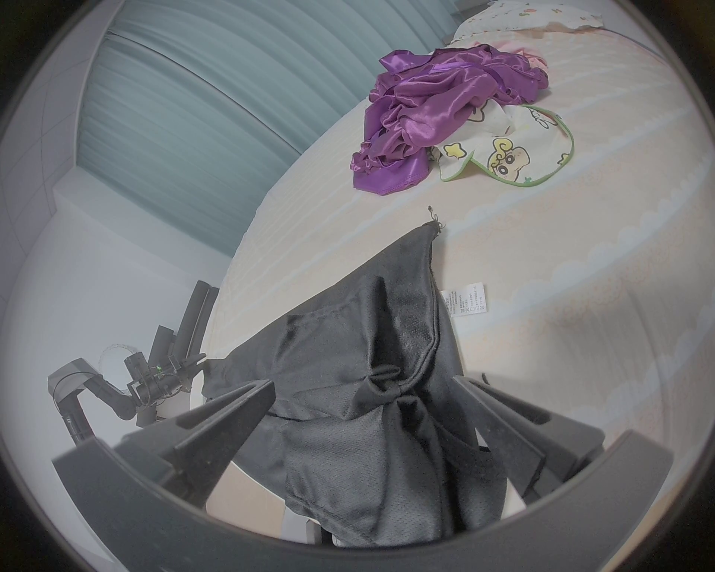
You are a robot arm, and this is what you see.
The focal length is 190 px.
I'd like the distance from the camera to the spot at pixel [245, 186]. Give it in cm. 149.1 cm
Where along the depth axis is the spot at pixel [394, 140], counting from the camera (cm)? 16.6 cm
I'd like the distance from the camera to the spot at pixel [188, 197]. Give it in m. 1.440 m
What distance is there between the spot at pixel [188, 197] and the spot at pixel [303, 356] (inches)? 89.7 in
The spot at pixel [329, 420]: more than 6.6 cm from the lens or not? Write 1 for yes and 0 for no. 1
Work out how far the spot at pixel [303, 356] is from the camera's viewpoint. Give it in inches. 7.2 in
